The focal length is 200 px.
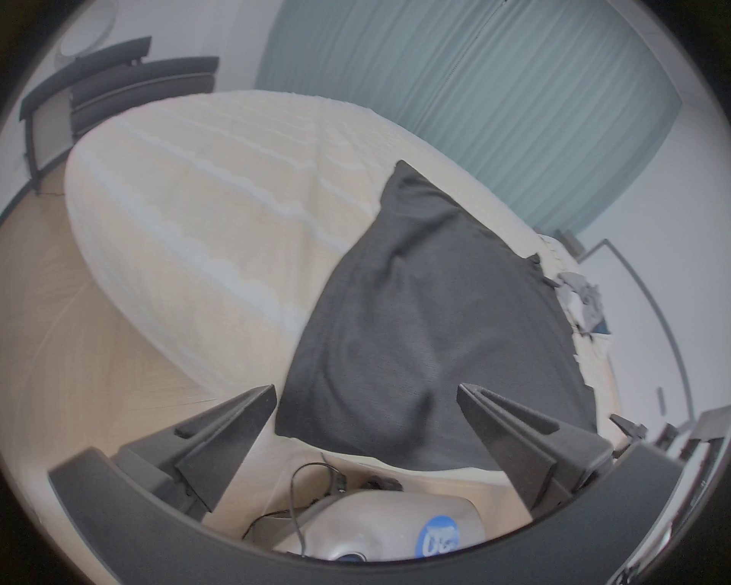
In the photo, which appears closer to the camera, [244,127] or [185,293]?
[185,293]

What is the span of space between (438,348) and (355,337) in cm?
6.3

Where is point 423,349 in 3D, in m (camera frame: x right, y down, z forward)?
(0.042, 0.039, 0.133)

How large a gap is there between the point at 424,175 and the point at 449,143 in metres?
1.26

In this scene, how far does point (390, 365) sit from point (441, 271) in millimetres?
109

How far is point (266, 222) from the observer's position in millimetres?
138

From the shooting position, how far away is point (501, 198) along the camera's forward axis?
53.20 inches

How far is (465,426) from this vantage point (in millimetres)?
120

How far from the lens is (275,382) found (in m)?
0.11

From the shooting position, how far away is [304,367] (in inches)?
4.21

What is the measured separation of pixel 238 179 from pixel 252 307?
0.13m

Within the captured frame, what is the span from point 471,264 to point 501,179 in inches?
64.50

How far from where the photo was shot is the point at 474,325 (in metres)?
0.17

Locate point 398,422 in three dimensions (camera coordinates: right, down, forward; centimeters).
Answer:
(2.2, 8.1, 11.0)

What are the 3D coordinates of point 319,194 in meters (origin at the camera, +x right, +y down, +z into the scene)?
(-0.046, -0.099, 0.185)

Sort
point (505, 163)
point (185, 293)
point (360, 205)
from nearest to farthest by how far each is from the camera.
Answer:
point (185, 293), point (360, 205), point (505, 163)

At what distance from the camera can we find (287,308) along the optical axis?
0.374 ft

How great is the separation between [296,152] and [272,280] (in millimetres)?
203

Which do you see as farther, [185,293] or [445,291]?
[445,291]

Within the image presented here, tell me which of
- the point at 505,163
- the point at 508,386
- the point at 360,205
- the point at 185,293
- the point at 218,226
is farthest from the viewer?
the point at 505,163

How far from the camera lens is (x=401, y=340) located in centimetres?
13.0

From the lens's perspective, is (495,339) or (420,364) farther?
(495,339)

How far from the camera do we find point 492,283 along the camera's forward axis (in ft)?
0.76
